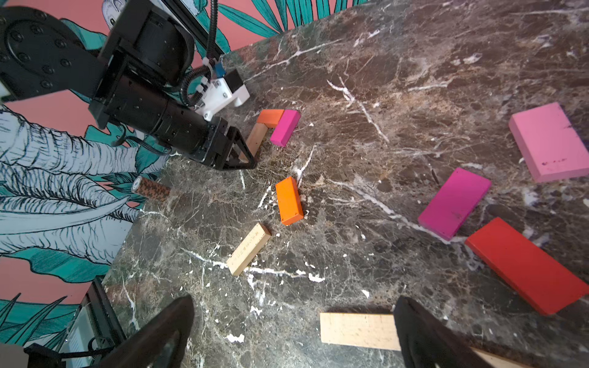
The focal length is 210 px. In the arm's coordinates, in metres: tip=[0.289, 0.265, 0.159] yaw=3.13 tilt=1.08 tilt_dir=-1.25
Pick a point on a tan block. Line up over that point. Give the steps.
Tan block: pixel (356, 331)
Spot straight below the gripper: (366, 312)
Offset right in the image: about -0.011 m
Offset up in the image: about -0.014 m
Image right, in the arm's axes = (cos(yaw), sin(yaw)) = (cos(3.13), sin(3.13)) = (-1.000, 0.012)
Image up, in the arm's axes = (-sin(yaw), cos(yaw)) = (-0.012, -1.000)
Move = offset right * image right + offset up * image up = -0.011 * (-1.000, 0.012) + (-0.014) * (-0.012, -1.000) = (0.011, 0.014) m
Goal = tip + move = (0.289, 0.265) + (0.011, 0.014) = (0.300, 0.279) m
Distance to move = sqrt(0.011^2 + 0.014^2) = 0.018 m
Lined up to begin with (within 0.02 m)? 0.018 < 0.02, so yes
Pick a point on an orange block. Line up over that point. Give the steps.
Orange block: pixel (288, 201)
Spot straight below the gripper: (366, 312)
Offset right in the image: about -0.084 m
Offset up in the image: about 0.127 m
Image right, in the arm's axes = (cos(yaw), sin(yaw)) = (cos(3.13), sin(3.13)) = (-1.000, 0.012)
Image up, in the arm's axes = (-sin(yaw), cos(yaw)) = (-0.012, -1.000)
Move = offset right * image right + offset up * image up = -0.084 * (-1.000, 0.012) + 0.127 * (-0.012, -1.000) = (0.082, -0.128) m
Goal = tip + move = (0.289, 0.265) + (0.082, -0.128) = (0.371, 0.137) m
Distance to move = sqrt(0.082^2 + (-0.128)^2) = 0.152 m
Lined up to begin with (within 0.02 m)? 0.152 >= 0.02, so no
